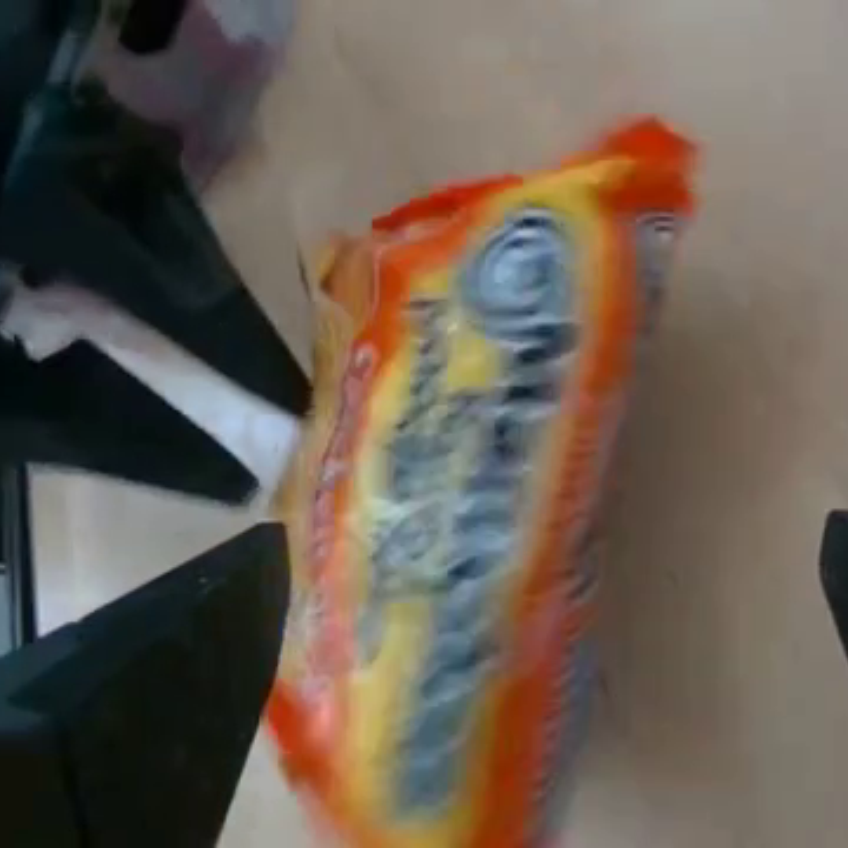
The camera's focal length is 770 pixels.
Q: What is the distance that the fingertips are from the orange noodle packet?
A: 3.7 cm
